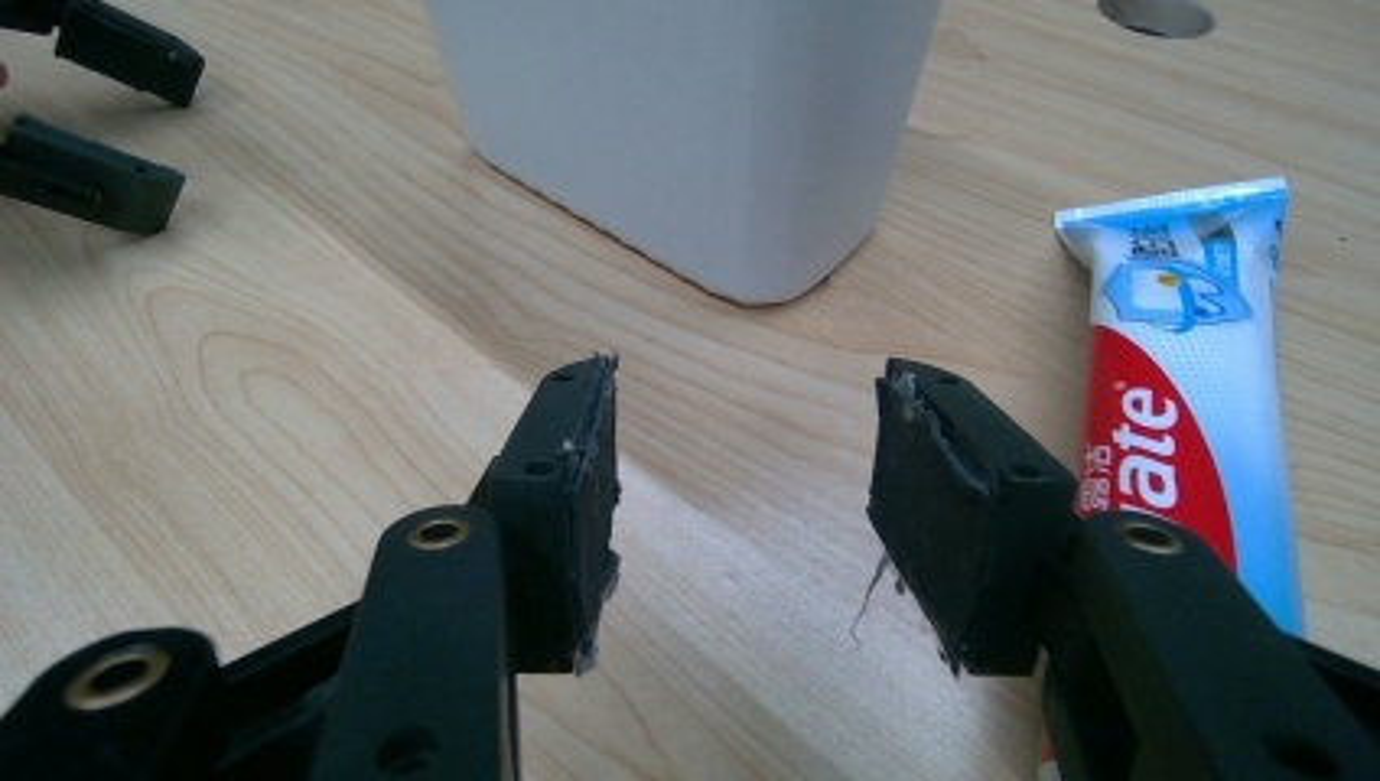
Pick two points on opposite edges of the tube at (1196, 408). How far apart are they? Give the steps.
Real size ≈ 4.0 cm
Edges: (1086, 413), (1281, 405)
Apparent size = sqrt((1281 - 1086)^2 + (413 - 405)^2) = 195 px
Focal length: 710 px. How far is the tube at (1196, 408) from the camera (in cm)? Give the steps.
Depth = focal length * real size / apparent size = 710 * 4.0 / 195 = 14.6 cm
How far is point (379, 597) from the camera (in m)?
0.061
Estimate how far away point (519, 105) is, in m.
0.208
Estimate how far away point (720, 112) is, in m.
0.157
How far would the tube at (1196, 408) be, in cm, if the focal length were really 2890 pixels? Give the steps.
Depth = focal length * real size / apparent size = 2890 * 4.0 / 195 = 59.3 cm
